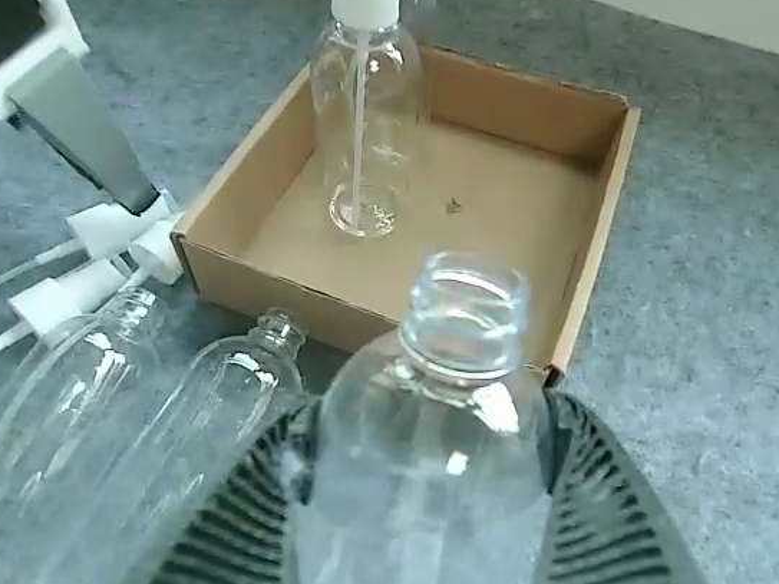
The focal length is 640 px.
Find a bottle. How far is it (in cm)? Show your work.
Position in the image: (366, 66)
Opposite edges: (313, 95), (422, 84)
Apparent size = √((422 − 313)² + (95 − 84)²) = 110 px
Physical size ≈ 4.1 cm
Depth = focal length × physical size / apparent size = 640 × 4.1 / 110 = 23.9 cm
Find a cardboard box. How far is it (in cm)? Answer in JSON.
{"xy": [528, 151], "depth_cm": 33.7}
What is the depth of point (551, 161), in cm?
33.4
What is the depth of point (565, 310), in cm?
24.3
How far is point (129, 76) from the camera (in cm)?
34.9
